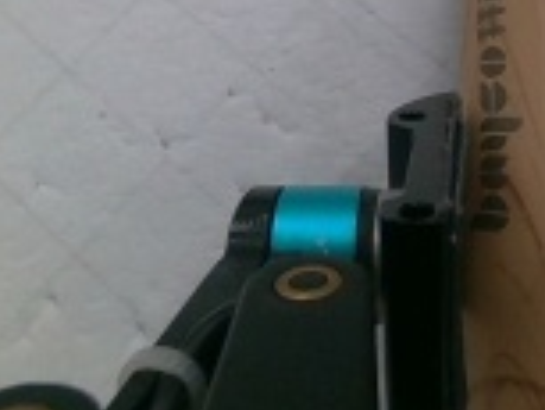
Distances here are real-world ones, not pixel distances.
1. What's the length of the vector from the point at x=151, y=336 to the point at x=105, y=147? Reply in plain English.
Close to 0.031 m.
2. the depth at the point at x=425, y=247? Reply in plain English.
Maybe 0.071 m.
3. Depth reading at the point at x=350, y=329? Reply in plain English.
It's roughly 0.064 m from the lens.
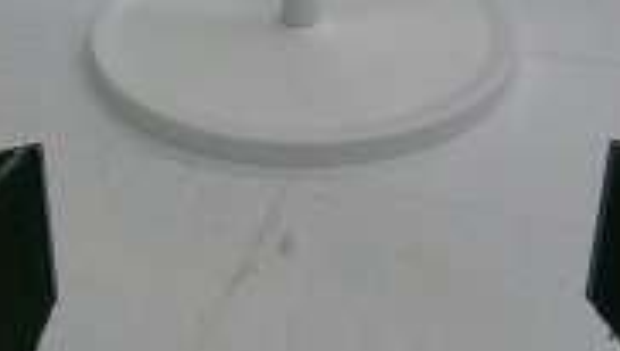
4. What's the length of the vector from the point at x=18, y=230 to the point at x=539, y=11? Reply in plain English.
Close to 0.362 m.
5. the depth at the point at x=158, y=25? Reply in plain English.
Maybe 0.363 m.
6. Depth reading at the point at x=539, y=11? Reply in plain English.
It's roughly 0.401 m from the lens.
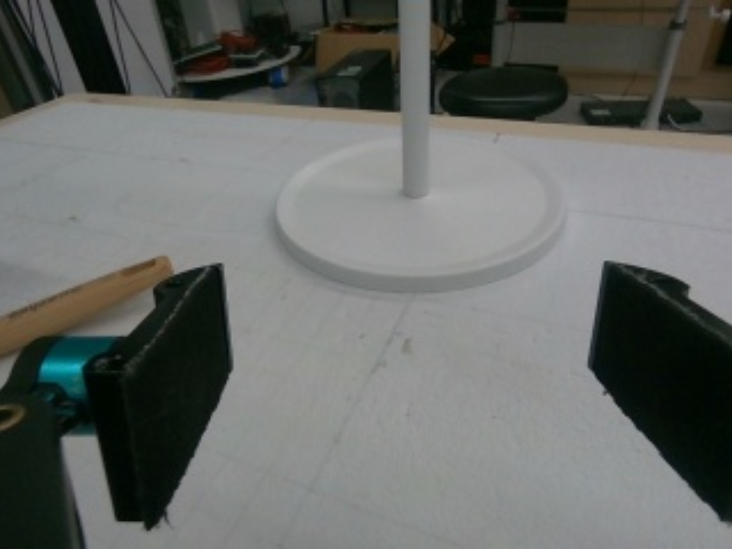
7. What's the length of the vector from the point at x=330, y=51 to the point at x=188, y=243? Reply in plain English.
Close to 2.710 m.
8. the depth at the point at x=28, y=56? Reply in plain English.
Maybe 1.282 m.
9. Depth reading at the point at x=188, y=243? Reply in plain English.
It's roughly 0.355 m from the lens.
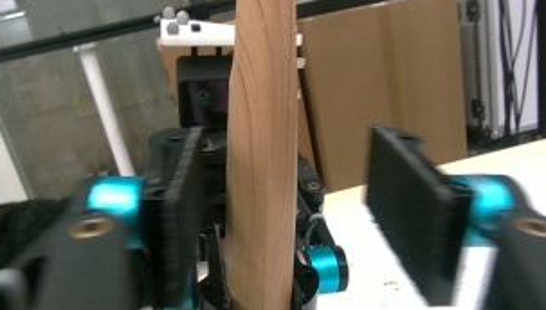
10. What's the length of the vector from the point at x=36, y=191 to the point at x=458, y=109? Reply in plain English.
Close to 2.498 m.
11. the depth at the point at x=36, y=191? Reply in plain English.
Maybe 2.394 m.
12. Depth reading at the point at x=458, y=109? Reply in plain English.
It's roughly 2.006 m from the lens.
